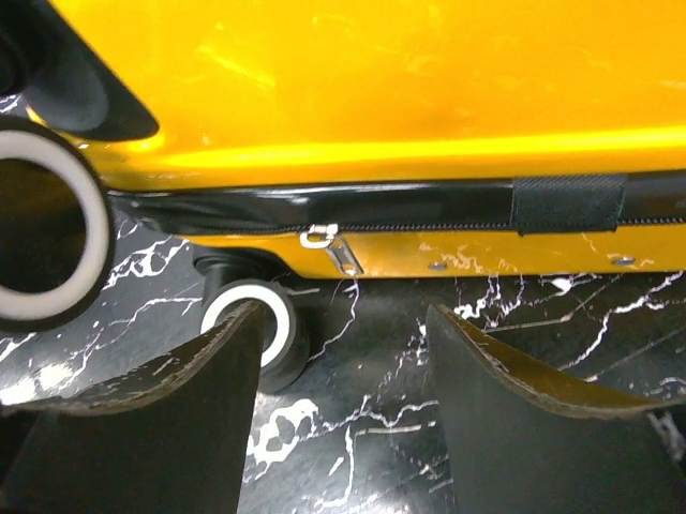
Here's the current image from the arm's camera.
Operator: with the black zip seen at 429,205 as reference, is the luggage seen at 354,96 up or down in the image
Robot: up
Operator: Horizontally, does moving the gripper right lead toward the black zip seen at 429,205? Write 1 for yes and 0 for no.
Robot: 1
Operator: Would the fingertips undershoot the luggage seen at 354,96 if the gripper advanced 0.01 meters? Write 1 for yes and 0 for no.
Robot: 1
